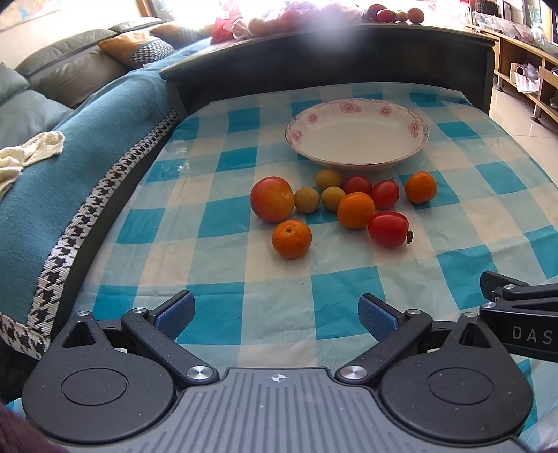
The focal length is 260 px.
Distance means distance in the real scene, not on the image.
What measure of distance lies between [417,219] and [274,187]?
14.1 cm

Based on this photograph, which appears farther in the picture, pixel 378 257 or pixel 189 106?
pixel 189 106

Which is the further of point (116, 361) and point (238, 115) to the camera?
point (238, 115)

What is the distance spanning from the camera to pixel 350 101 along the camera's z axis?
35.3 centimetres

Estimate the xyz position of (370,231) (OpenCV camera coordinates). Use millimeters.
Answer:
(79, -4, 213)

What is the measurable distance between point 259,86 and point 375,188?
11.76 inches

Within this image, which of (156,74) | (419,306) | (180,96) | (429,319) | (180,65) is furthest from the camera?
(156,74)

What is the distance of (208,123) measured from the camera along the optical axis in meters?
0.429

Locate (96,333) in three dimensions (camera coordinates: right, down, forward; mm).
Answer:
(-65, 35, 71)

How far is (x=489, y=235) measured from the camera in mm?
189

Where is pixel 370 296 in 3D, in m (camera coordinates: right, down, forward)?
(0.049, 0.032, 0.130)

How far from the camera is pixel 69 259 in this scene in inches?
7.56

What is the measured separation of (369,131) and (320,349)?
295mm

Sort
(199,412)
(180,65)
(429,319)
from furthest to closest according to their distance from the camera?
(180,65), (429,319), (199,412)

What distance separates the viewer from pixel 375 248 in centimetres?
21.7

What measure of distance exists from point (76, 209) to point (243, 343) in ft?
0.770

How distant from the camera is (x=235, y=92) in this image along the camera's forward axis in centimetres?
41.0

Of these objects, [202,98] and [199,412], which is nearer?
[199,412]

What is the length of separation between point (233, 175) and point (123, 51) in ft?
4.240

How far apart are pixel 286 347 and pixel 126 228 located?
0.796 feet

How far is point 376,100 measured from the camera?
336 millimetres

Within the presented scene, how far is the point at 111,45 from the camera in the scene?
869 millimetres

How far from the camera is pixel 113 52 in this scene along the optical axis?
899 millimetres
